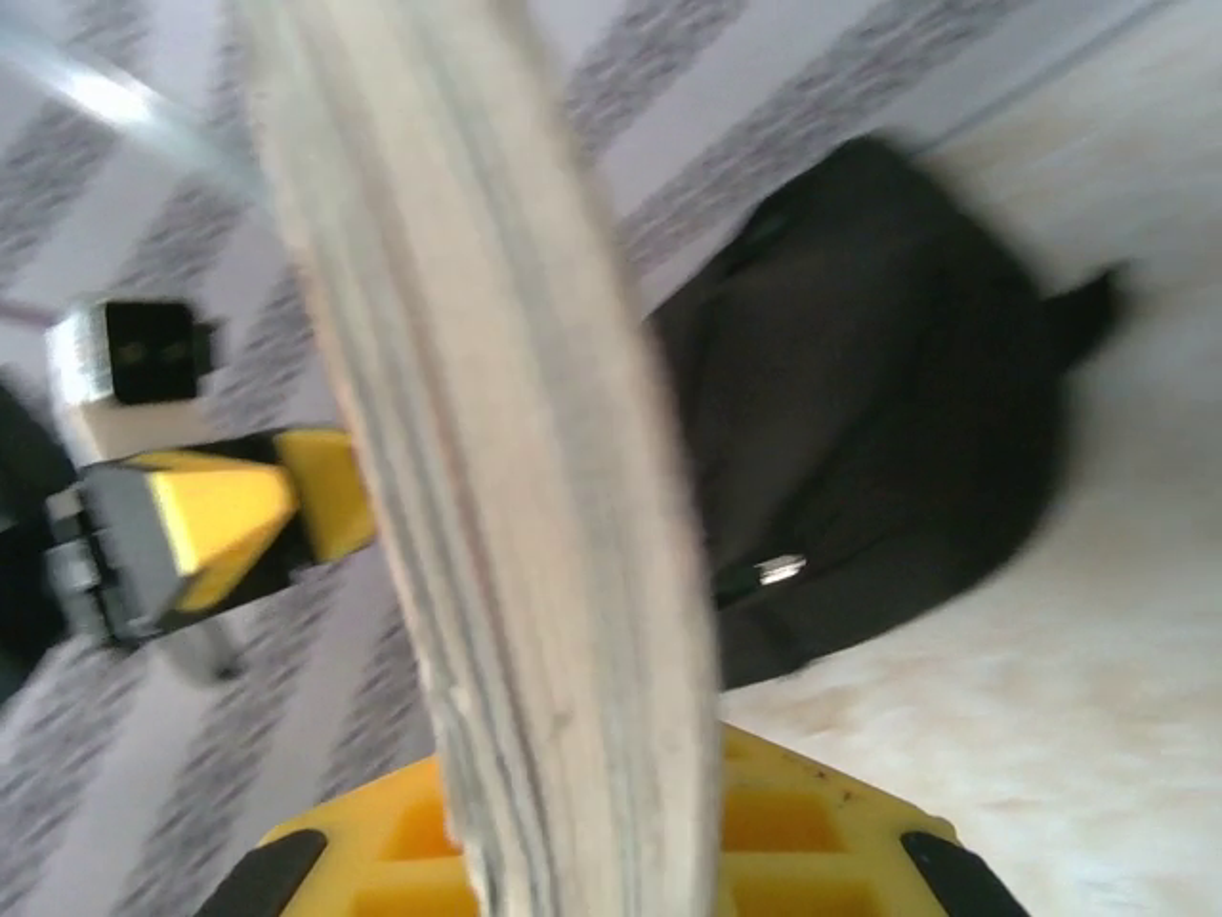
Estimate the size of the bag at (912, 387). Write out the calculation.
True size ≈ 22.1 cm
Opposite edges: (685, 435), (1087, 352)
Size in pixels = √((1087 - 685)² + (435 - 352)²) = 410 px
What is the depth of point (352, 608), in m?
0.838
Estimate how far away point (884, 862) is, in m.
0.059
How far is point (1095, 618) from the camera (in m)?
0.327
